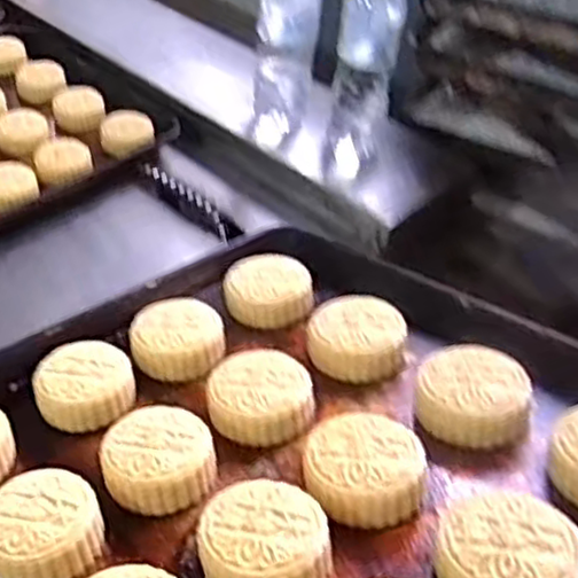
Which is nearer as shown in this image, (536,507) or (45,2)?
(536,507)

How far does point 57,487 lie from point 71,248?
486 millimetres

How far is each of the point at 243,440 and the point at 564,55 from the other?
2.280ft

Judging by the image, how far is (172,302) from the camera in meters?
0.606

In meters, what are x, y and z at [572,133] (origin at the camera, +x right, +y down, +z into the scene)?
(0.346, -0.194, 1.059)

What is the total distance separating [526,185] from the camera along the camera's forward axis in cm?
112.5

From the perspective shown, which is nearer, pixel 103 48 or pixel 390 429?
pixel 390 429

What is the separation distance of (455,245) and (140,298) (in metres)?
0.669

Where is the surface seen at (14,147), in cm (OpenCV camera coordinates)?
(-34.1, -17.6, 96.6)

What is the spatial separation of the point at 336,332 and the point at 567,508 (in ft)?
0.594

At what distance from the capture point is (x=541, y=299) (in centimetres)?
116.7

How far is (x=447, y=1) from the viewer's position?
0.989 metres

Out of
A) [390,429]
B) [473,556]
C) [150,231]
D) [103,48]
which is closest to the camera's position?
[473,556]

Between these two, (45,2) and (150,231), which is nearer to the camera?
(150,231)

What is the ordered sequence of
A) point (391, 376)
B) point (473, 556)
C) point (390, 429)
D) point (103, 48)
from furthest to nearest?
1. point (103, 48)
2. point (391, 376)
3. point (390, 429)
4. point (473, 556)

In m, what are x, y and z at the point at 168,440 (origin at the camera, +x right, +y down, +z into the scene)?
(-0.073, 0.091, 0.484)

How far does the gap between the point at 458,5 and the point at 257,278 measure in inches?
20.72

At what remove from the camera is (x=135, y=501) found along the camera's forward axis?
1.530 ft

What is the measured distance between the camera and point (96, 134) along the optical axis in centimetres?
102.3

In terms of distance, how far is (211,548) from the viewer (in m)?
0.419

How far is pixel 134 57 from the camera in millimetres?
1129

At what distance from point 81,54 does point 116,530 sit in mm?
843

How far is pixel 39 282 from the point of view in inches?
33.42
